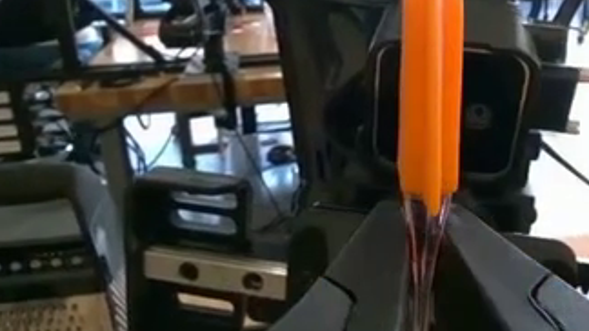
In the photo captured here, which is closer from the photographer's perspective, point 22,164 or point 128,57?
point 22,164

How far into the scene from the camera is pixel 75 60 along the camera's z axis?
157.0cm

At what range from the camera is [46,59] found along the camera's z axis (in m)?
1.626

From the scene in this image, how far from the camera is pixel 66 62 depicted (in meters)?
1.567

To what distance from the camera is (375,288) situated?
0.238 feet

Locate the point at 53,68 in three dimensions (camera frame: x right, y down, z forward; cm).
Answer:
(-60.2, -24.8, 157.3)

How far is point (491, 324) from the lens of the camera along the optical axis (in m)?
0.068

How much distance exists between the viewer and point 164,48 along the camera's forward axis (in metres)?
1.661

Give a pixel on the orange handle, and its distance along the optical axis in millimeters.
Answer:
[431, 100], 93 millimeters

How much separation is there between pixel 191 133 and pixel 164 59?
4.515 feet

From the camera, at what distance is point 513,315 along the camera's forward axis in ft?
0.212

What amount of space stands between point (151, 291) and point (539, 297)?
0.154 metres

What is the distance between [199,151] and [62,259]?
248.4cm

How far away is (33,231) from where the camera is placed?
38.3 cm

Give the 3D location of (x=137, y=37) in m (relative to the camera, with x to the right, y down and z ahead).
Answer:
(-0.421, -0.350, 1.660)

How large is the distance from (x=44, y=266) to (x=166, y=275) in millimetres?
215

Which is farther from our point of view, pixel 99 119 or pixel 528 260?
pixel 99 119

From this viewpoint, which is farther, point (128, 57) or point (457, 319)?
point (128, 57)
